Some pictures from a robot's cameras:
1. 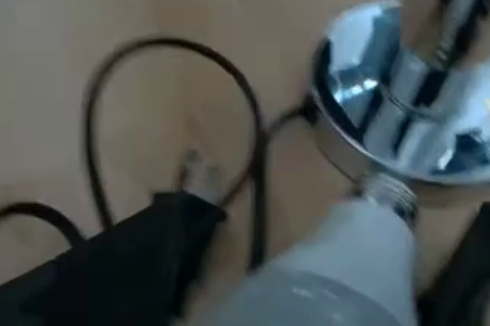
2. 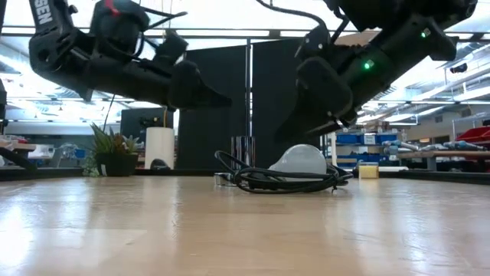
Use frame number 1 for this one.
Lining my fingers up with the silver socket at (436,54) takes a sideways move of four centimetres to the right.
